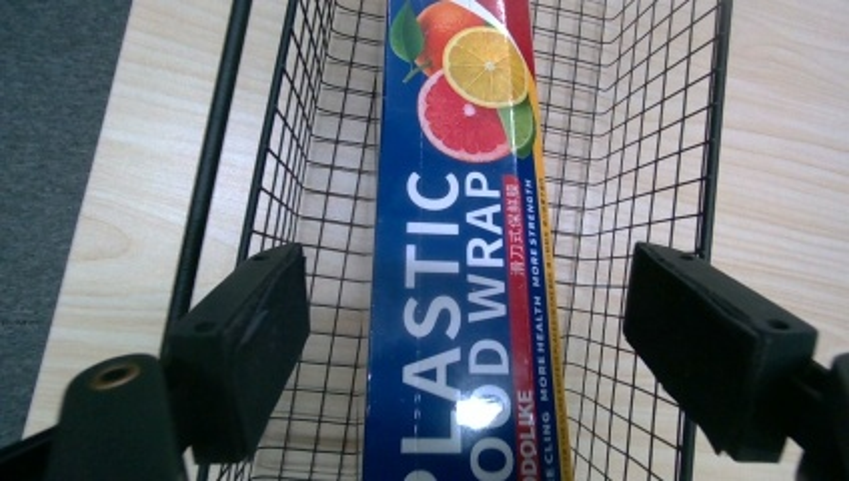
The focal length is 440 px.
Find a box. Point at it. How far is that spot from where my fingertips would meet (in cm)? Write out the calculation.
Where the fingertips would meet: pixel (464, 265), depth ≈ 11.2 cm
Box: pixel (467, 405), depth ≈ 9.9 cm
Forward = object depth − fingertip depth = 9.9 − 11.2 = -1.3 cm
Right of the fingertips ≈ 0.0 cm
Down from the fingertips ≈ 3.1 cm
Distance = √(forward² + right² + down²) = √((-1.3)² + 0.0² + 3.1²) = 3.4 cm
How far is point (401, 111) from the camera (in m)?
0.121
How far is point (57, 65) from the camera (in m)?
0.780
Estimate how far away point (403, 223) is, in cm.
11.1
